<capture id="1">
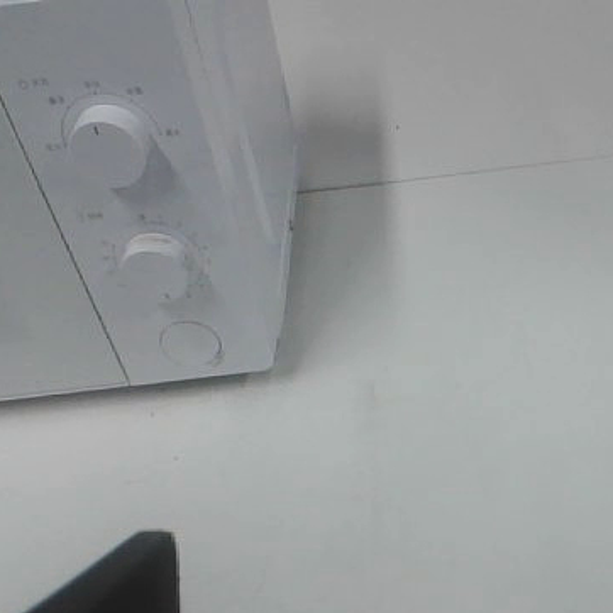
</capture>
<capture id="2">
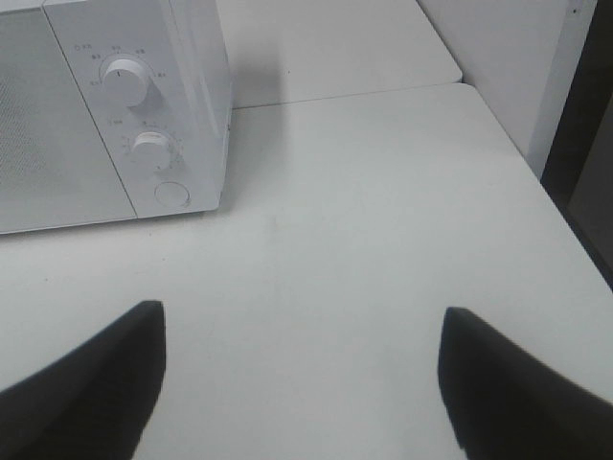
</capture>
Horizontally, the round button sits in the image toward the left.
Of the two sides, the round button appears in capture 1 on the left.
